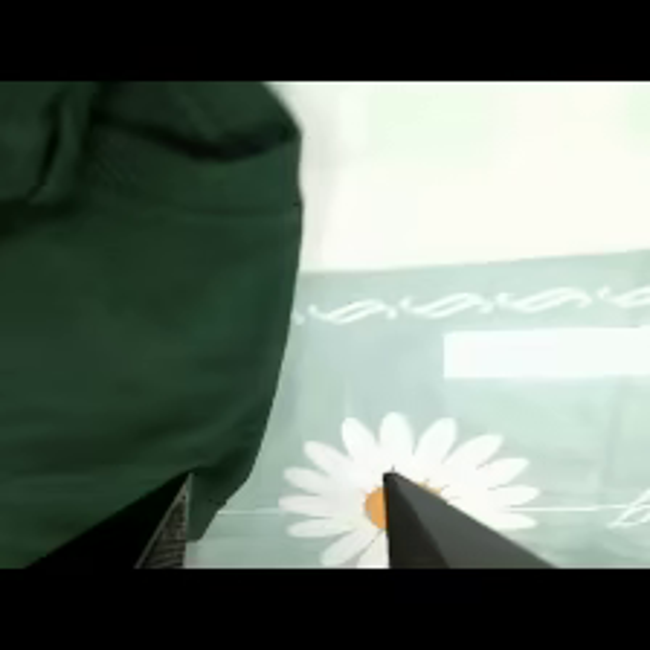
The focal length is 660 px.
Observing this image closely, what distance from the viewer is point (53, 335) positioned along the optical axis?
29.1cm

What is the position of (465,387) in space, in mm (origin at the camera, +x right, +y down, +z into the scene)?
(85, 12, 308)

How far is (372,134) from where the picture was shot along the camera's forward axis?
0.24m

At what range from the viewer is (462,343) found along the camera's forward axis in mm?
296

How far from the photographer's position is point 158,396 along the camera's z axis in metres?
0.30

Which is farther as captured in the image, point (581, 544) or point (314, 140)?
point (581, 544)

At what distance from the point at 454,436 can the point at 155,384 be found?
0.470 ft

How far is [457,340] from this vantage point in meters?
0.29

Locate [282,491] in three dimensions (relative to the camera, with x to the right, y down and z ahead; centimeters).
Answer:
(0.0, 6.6, 33.7)

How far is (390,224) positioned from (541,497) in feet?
0.55

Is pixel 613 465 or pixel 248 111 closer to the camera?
pixel 248 111

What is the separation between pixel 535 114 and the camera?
0.769 feet

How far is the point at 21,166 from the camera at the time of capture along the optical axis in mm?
252

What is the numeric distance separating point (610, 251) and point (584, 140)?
0.05 metres

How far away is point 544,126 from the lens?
23.7 centimetres

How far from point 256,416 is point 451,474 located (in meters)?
0.10

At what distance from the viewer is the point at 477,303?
0.930 feet

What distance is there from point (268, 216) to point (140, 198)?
0.166 ft

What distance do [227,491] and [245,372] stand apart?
0.07 metres

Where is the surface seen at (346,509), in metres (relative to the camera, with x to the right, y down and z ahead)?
(0.033, 0.076, 0.340)
